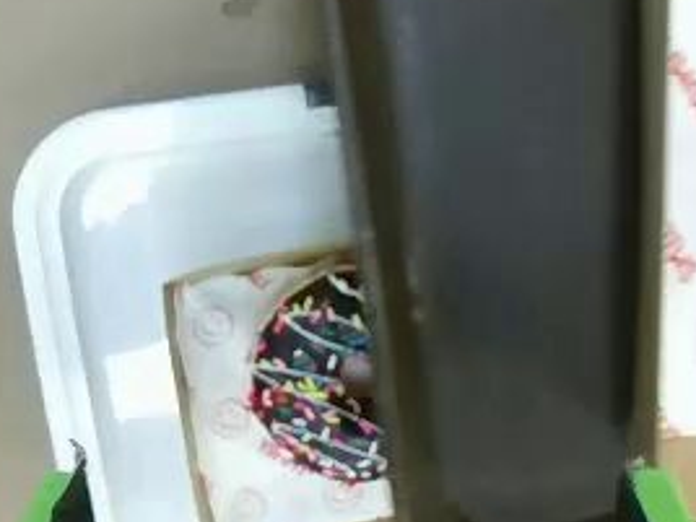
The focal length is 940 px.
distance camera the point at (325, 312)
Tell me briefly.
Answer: Its depth is about 38.2 centimeters.
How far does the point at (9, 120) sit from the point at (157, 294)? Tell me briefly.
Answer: Close to 10.0 centimeters.
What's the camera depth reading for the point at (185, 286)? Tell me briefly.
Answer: It's roughly 39.2 centimeters from the lens.
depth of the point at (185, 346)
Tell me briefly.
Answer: The camera is 40.0 centimeters from the point at (185, 346).
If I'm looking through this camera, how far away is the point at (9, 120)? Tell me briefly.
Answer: About 38.8 centimeters.
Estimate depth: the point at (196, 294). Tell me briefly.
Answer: Depth: 39.7 centimeters.
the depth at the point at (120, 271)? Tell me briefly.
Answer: It's roughly 39.3 centimeters from the lens.
